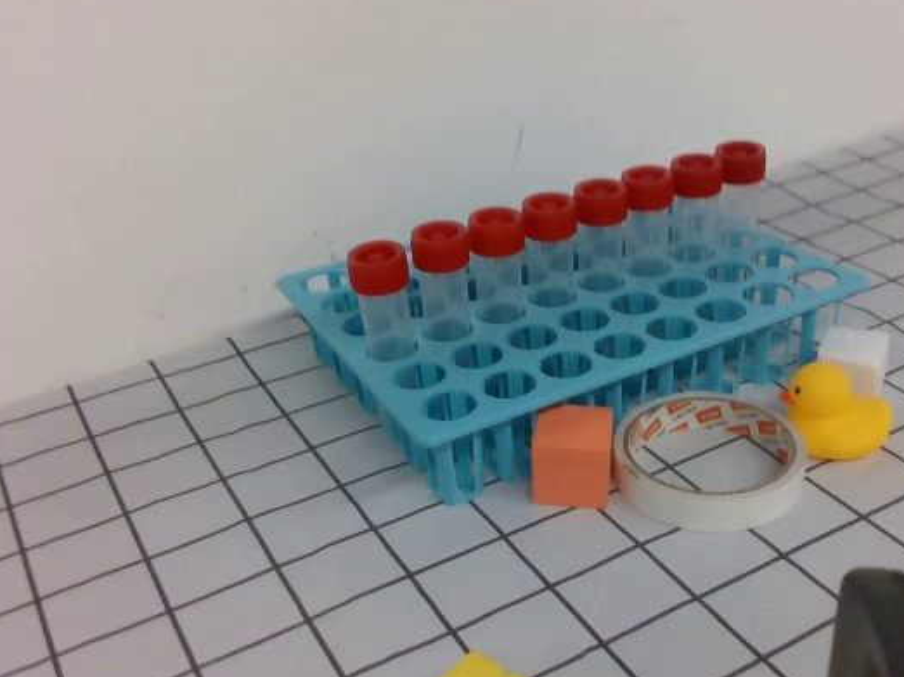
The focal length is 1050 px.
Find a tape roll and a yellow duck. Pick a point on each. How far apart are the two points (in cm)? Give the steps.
Tape roll: at (667, 502), depth ≈ 48.9 cm
Yellow duck: at (844, 426), depth ≈ 52.4 cm
Offset across the image ≈ 9.8 cm
Depth offset = 52.4 - 48.9 = 3.5 cm
Straight-line distance = sqrt(offset across the image^2 + depth offset^2) = sqrt(9.8^2 + 3.5^2) = 10.4 cm
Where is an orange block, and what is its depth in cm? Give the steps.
Location: (570, 452)
Edges: (568, 504), (574, 406)
Apparent size = sqrt((574 - 568)^2 + (504 - 406)^2) = 98 px
True size ≈ 4.7 cm
Distance = focal length * true size / apparent size = 1050 * 4.7 / 98 = 50.4 cm
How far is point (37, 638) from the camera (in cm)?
44.3
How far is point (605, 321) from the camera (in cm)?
56.8
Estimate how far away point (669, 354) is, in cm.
52.6
